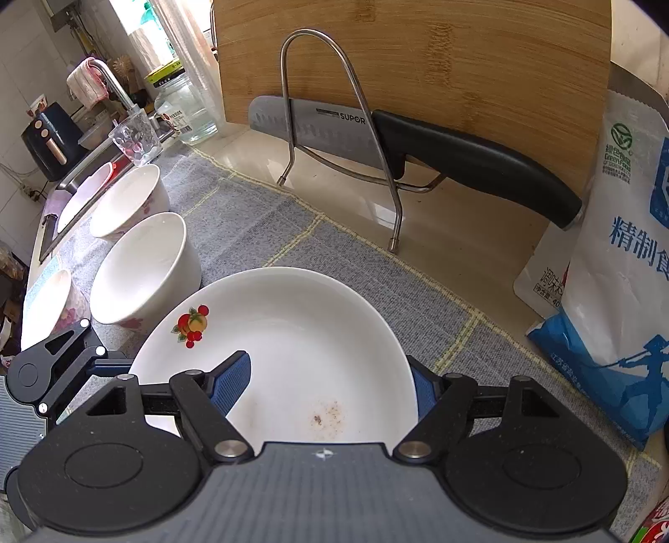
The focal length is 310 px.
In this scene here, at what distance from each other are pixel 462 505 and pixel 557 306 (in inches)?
6.64

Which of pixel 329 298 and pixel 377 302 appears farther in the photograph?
pixel 377 302

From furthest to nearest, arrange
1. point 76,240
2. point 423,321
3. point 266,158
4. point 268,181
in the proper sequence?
1. point 76,240
2. point 266,158
3. point 268,181
4. point 423,321

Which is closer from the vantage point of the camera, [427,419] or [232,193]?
[427,419]

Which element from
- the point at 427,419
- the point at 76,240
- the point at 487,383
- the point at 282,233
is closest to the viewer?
the point at 427,419

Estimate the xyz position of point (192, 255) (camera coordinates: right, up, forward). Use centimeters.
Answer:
(-10.1, 2.4, 22.6)

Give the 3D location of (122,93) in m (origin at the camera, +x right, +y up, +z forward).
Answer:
(-0.505, 0.484, 0.547)

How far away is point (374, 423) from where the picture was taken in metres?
0.12

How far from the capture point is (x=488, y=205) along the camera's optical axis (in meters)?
0.22

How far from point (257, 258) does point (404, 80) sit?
17.5 centimetres

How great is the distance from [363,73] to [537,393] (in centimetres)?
20.2

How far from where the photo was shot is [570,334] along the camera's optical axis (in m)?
0.12

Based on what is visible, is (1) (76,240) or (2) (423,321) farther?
(1) (76,240)

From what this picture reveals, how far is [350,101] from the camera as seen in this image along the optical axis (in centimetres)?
18.6

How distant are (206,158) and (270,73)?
0.678 ft

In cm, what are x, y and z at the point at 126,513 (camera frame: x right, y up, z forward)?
(-3.2, -3.7, 3.3)

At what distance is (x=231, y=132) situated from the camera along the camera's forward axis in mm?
425

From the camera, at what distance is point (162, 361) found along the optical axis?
16.3 centimetres

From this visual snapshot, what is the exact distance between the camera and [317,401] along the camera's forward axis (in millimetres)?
141

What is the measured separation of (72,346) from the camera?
16.4 cm

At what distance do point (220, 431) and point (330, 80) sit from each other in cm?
22.1

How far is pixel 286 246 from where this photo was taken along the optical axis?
250 mm
